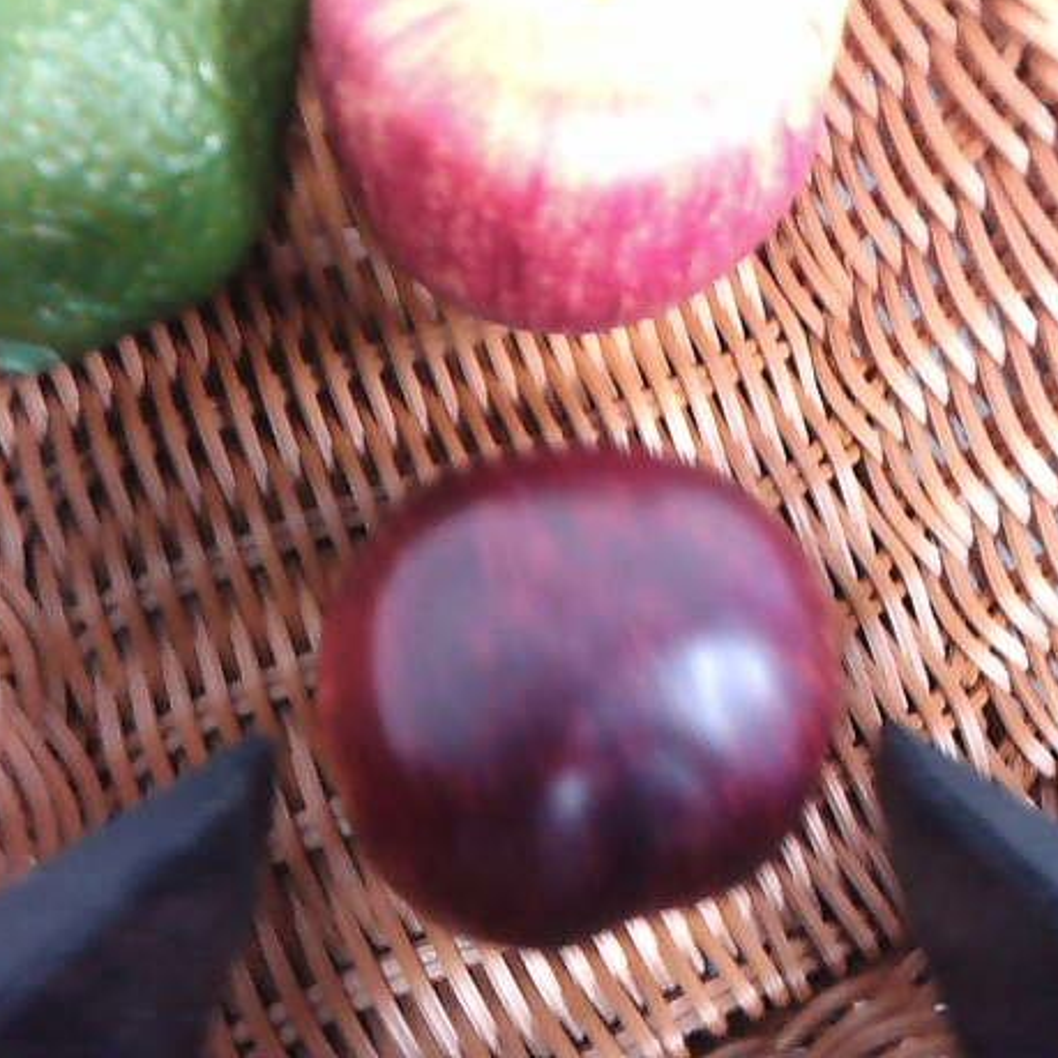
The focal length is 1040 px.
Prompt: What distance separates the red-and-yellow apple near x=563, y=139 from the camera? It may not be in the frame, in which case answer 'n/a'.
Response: roughly 4.7 inches

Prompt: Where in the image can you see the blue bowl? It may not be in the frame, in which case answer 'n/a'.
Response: n/a

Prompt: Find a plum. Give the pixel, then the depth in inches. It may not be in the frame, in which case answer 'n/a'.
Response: x=575, y=690, 4.0 inches

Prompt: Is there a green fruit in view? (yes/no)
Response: yes

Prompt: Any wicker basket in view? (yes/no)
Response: yes

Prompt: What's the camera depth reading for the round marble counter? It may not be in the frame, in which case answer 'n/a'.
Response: n/a

